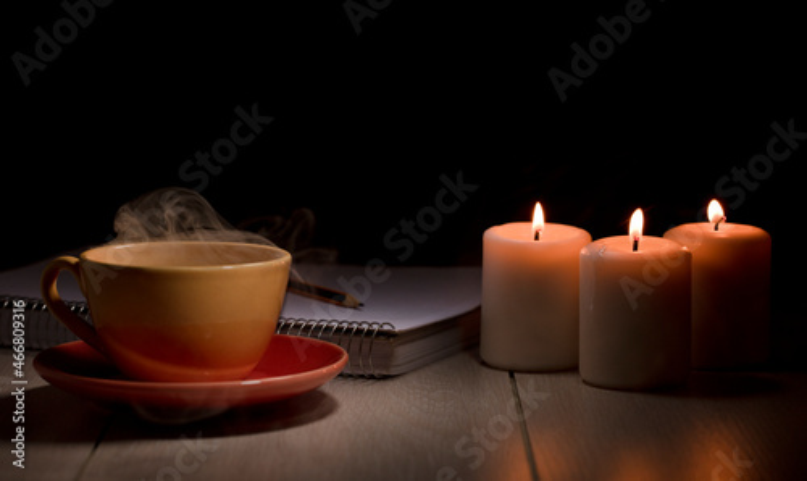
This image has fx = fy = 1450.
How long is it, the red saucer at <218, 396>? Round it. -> 0.14 m
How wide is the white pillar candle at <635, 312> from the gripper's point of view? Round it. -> 0.06 m
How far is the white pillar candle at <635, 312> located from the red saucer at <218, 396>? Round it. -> 0.23 m
